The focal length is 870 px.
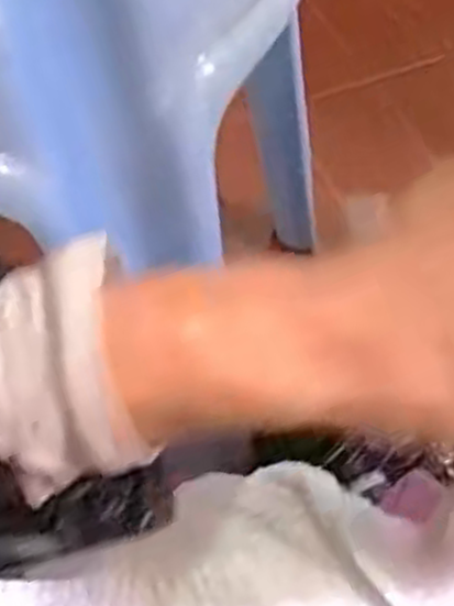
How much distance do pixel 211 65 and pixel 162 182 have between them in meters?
0.046

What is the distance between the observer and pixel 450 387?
200 millimetres

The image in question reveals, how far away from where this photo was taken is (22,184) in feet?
0.966

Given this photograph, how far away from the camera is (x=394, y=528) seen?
373 mm

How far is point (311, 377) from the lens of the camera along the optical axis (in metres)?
0.205

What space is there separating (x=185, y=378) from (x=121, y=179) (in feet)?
0.388

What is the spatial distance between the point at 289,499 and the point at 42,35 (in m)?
0.217

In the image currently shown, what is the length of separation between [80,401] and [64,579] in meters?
0.217

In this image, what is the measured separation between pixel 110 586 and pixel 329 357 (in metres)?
0.231

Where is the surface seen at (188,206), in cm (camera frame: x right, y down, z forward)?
(-1.4, -3.6, 32.3)

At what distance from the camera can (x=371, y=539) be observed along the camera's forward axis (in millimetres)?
369

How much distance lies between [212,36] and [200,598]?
22.7cm

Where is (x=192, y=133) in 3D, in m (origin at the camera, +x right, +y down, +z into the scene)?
(-0.012, -0.062, 0.316)

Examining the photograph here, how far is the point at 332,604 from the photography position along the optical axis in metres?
0.363

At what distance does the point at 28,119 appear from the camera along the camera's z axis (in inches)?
11.16

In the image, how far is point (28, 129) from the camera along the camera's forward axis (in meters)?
0.285

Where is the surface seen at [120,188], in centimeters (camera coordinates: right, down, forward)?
(-3.7, -4.0, 30.9)

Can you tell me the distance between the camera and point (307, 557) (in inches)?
14.57
